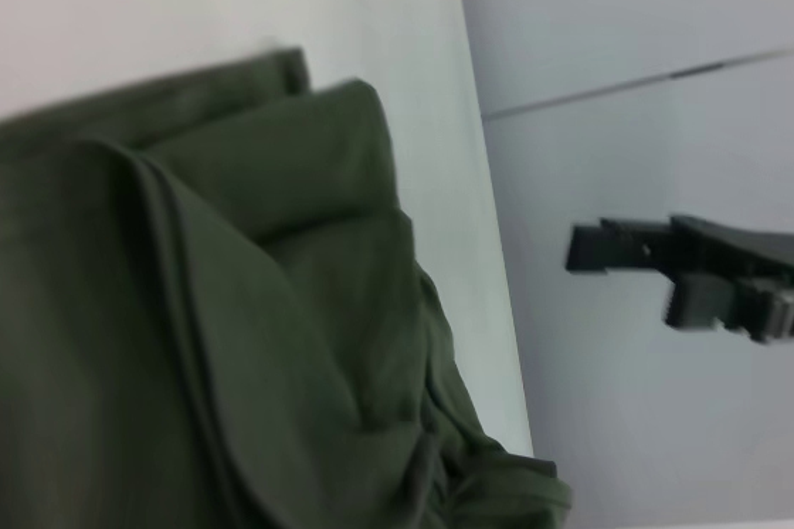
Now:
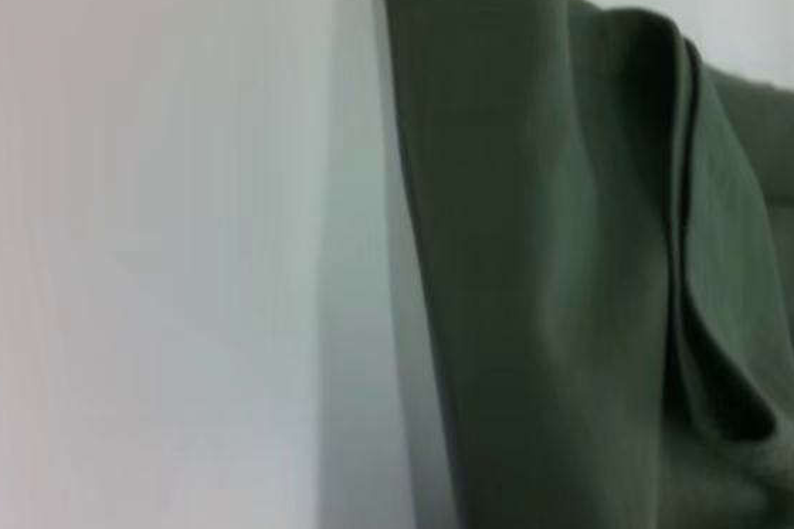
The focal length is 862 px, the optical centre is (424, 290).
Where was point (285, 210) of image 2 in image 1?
out of view
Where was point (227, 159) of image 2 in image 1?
out of view
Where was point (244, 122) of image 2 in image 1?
out of view
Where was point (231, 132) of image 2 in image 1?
out of view
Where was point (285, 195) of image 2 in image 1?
out of view
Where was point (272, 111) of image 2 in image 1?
out of view
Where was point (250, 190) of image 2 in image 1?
out of view
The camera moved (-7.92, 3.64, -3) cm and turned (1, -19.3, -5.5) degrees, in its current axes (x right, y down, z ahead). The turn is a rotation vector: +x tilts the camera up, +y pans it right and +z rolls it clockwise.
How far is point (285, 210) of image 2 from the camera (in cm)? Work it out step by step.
Same point in image 1: out of view, so can't triangulate
Depth by eye ≈ 16.3 cm
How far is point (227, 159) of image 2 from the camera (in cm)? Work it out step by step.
Same point in image 1: out of view, so can't triangulate
Depth by eye ≈ 15.2 cm
